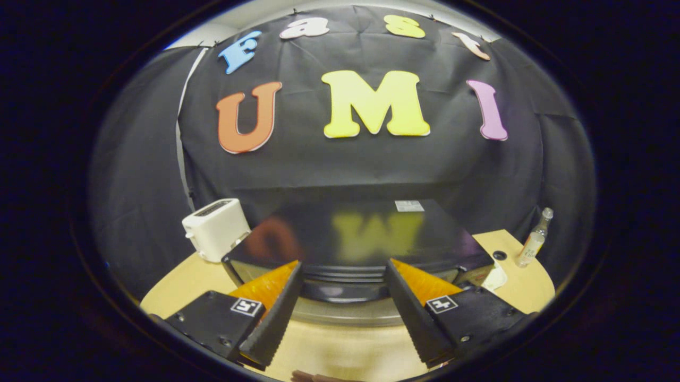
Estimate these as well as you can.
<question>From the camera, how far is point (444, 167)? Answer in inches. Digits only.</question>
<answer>20.1</answer>
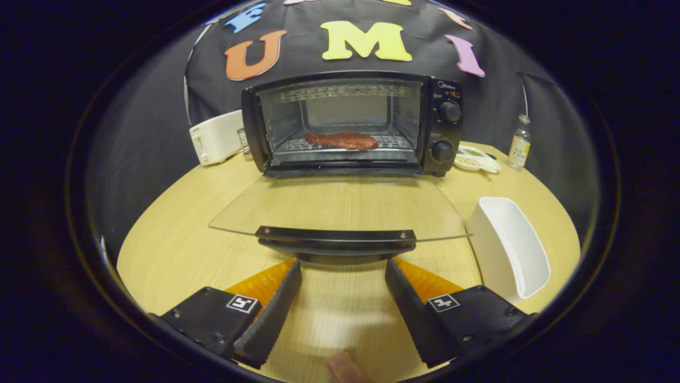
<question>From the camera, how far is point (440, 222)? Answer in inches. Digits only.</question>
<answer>7.5</answer>
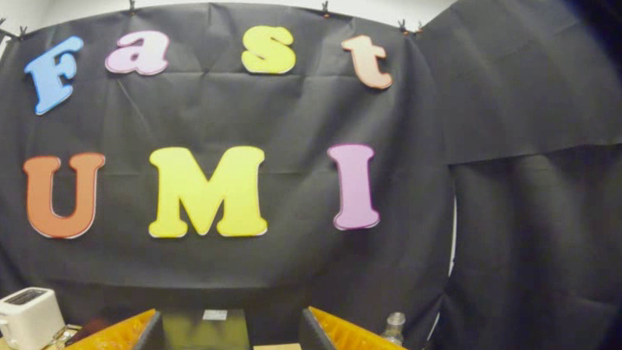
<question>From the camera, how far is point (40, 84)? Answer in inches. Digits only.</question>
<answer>24.8</answer>
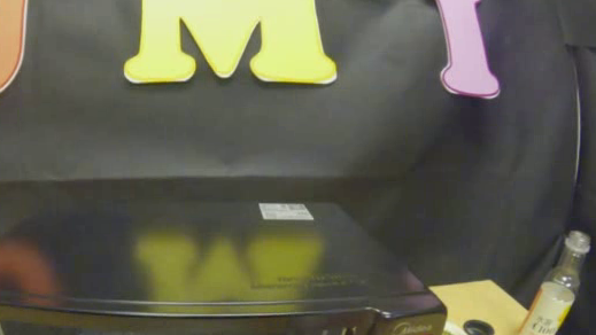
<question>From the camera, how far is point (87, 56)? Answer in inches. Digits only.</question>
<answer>20.6</answer>
